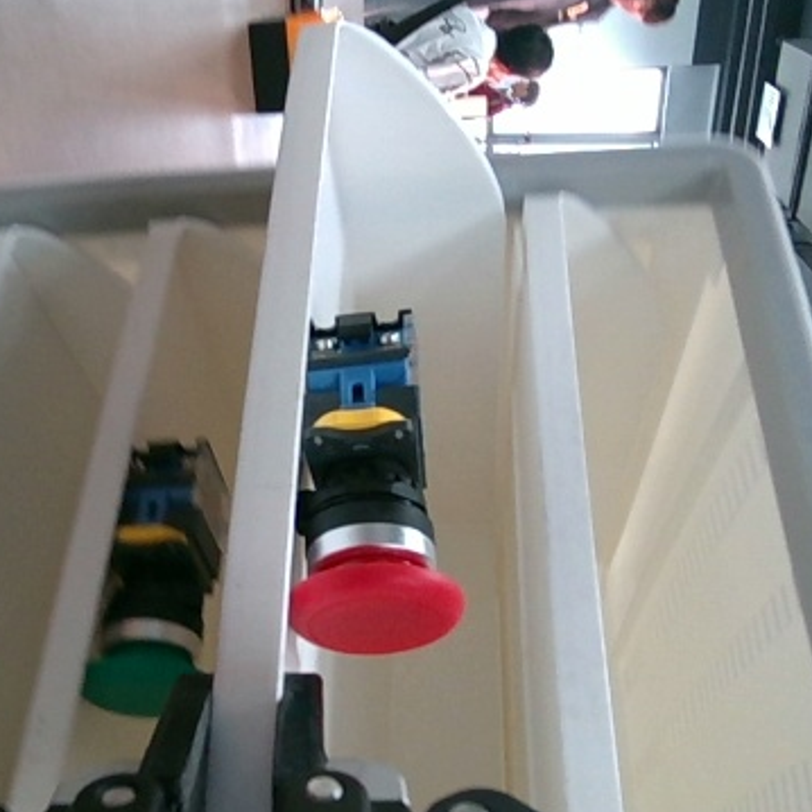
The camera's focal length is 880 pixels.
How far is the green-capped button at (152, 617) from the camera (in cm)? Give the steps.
Physical span ≈ 8.0 cm
Edge pixels: (131, 715), (190, 443)
Apparent span = √((190 − 131)² + (715 − 443)²) = 278 px
Distance from the camera = focal length × physical span / apparent span = 880 × 8.0 / 278 = 25.3 cm
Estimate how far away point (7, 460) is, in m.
0.32
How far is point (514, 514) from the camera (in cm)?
24.3
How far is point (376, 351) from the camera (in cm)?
20.2
